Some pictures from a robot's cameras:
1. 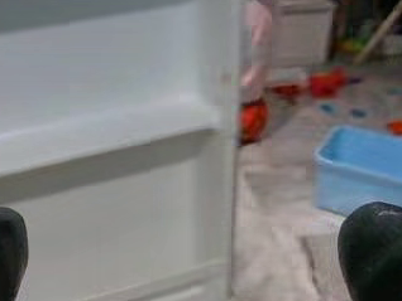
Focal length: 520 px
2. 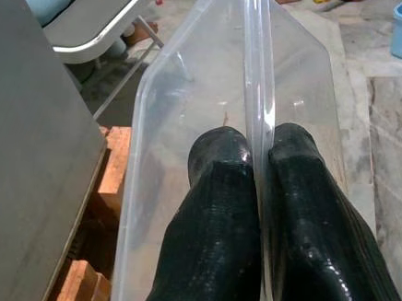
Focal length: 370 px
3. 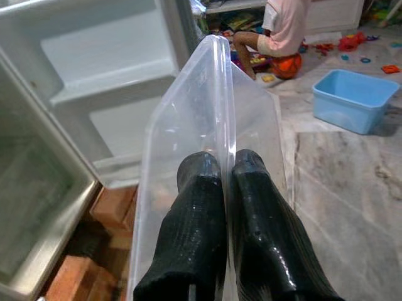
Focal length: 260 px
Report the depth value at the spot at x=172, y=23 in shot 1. 52.9cm
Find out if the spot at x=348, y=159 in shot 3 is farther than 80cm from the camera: yep
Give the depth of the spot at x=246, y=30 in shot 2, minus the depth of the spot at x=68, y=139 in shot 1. -40.9cm
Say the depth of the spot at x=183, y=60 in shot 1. 55.1cm
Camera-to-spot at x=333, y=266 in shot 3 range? 82.7cm
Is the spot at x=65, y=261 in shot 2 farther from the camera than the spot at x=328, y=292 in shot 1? nope
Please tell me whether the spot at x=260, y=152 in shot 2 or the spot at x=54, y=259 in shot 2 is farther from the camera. the spot at x=54, y=259 in shot 2
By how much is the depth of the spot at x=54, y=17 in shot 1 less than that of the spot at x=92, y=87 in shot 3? 13.1cm
